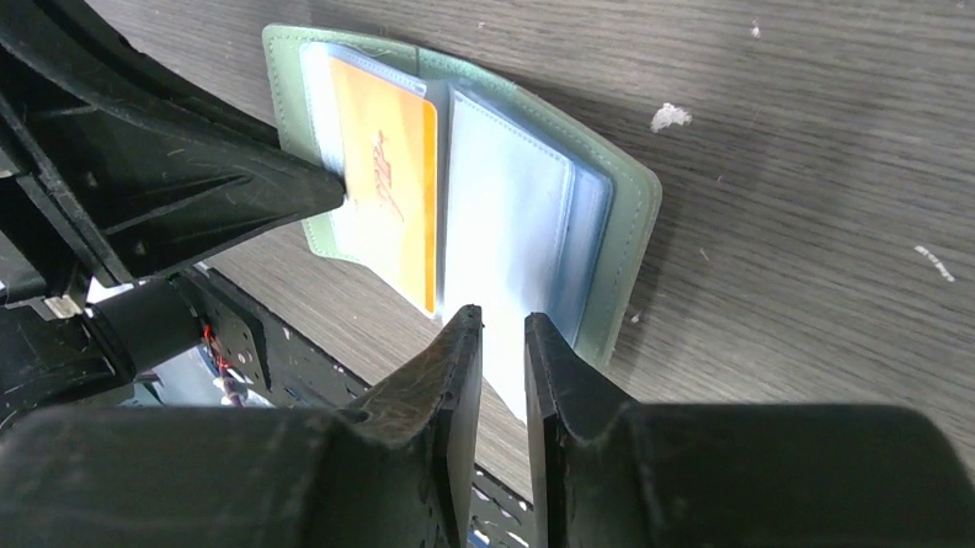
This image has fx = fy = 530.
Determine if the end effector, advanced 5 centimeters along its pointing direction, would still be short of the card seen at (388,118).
yes
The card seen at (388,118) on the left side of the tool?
yes
